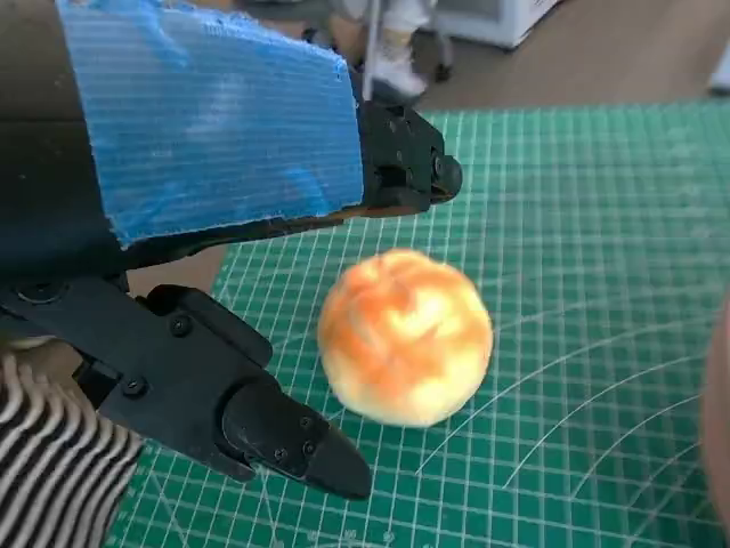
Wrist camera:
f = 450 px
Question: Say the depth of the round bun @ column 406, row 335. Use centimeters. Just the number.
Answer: 17.3

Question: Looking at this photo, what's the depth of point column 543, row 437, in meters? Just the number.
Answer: 0.186

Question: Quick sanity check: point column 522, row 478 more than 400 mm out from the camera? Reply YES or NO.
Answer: NO

